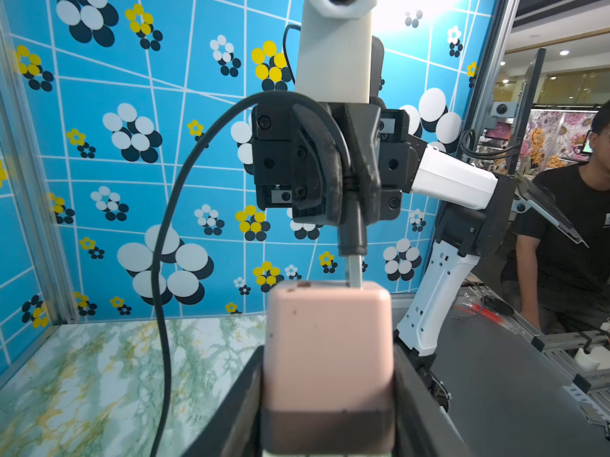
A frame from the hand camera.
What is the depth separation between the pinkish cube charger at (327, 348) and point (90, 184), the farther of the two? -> by 0.524 metres
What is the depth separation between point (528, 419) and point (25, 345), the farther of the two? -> by 0.098 metres
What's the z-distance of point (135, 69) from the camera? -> Its depth is about 0.536 metres.
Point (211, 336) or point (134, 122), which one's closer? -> Point (134, 122) is closer.
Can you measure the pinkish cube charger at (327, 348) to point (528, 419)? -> The distance is about 0.718 metres.
